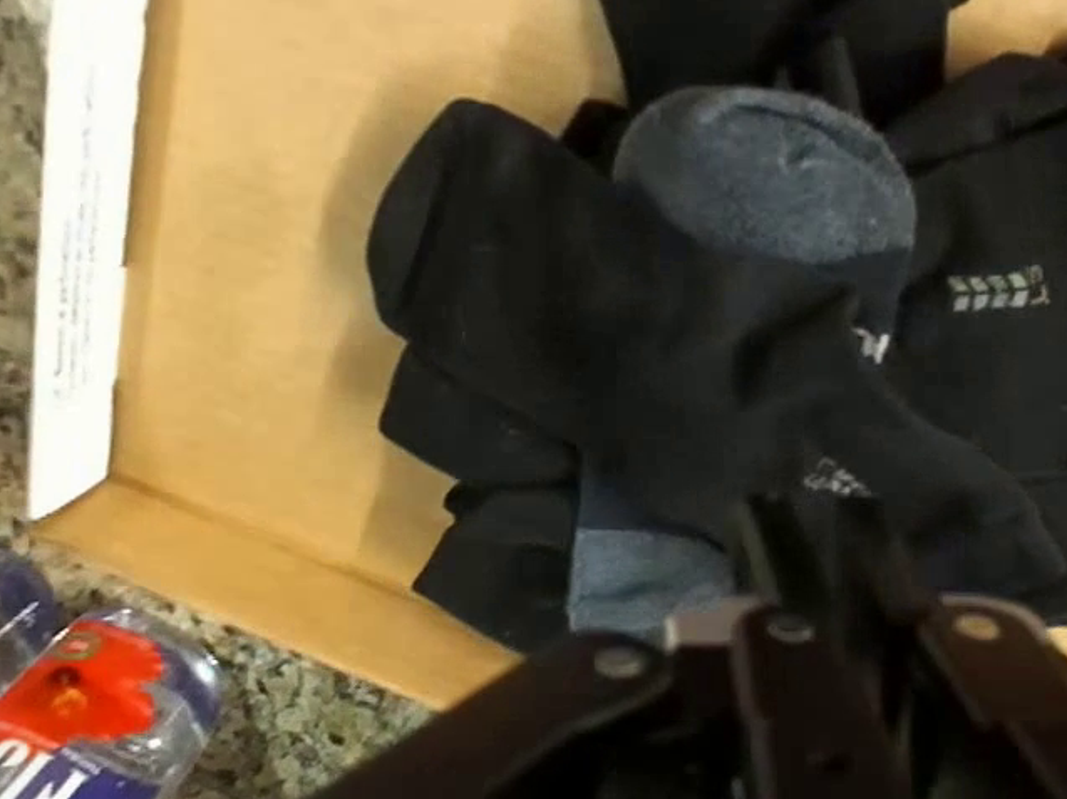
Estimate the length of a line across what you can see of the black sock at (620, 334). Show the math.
Physical span ≈ 19.8 cm
Edges: (377, 212), (1059, 557)
Apparent span = sqrt((1059 - 377)^2 + (557 - 212)^2) = 764 px
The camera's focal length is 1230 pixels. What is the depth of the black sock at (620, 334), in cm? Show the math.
Depth = focal length * physical span / apparent span = 1230 * 19.8 / 764 = 31.9 cm
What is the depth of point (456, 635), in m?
0.41
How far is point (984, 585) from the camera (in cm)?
32.6
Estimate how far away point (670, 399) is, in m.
0.30
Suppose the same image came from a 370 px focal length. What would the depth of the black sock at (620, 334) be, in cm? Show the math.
Depth = focal length * physical span / apparent span = 370 * 19.8 / 764 = 9.6 cm
